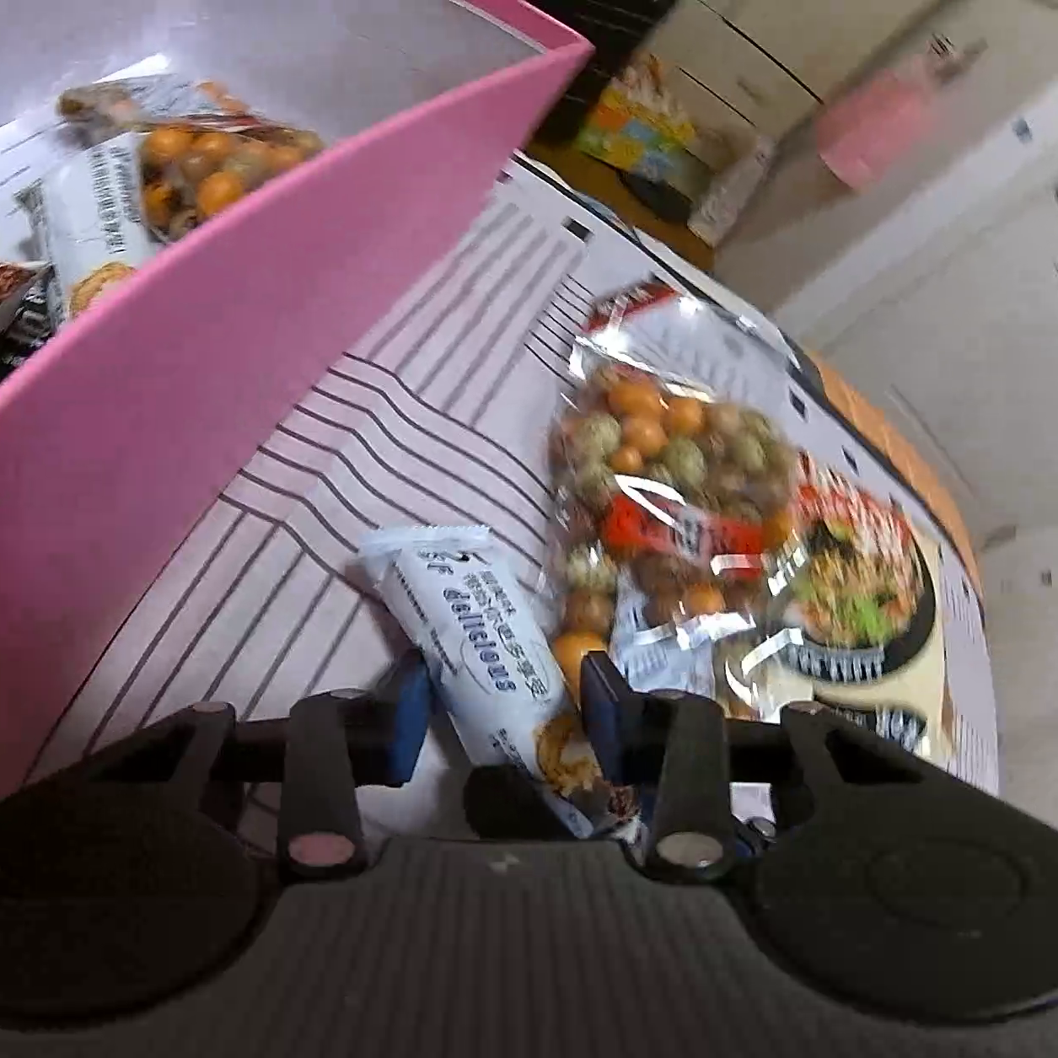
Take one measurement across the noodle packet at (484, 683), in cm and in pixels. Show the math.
Real size ~ 2.9 cm
Edge pixels: (446, 705), (550, 647)
Size in pixels = sqrt((550 - 446)**2 + (705 - 647)**2) = 119 px
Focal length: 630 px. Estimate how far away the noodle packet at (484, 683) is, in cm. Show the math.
Depth = focal length * real size / size in pixels = 630 * 2.9 / 119 = 15.4 cm
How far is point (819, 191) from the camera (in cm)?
109.9
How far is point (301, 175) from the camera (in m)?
0.070
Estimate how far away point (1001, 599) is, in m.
1.259
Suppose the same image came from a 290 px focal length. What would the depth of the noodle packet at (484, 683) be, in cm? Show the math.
Depth = focal length * real size / size in pixels = 290 * 2.9 / 119 = 7.1 cm
